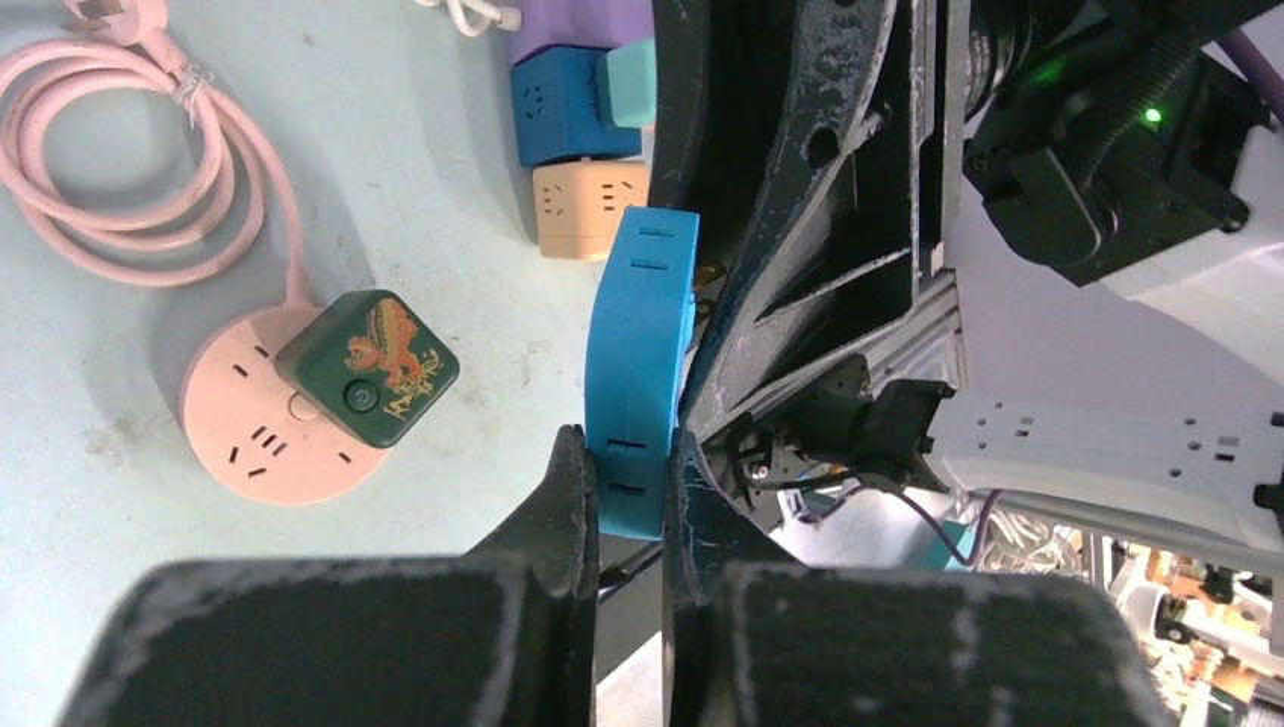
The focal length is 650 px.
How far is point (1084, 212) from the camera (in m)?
0.213
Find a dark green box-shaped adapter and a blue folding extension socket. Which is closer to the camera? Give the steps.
Dark green box-shaped adapter: at (367, 362), depth: about 28.6 cm
Blue folding extension socket: at (644, 306), depth: about 11.4 cm
Depths: 11.4 < 28.6
Answer: blue folding extension socket
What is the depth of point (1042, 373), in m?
0.755
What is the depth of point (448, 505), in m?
0.409
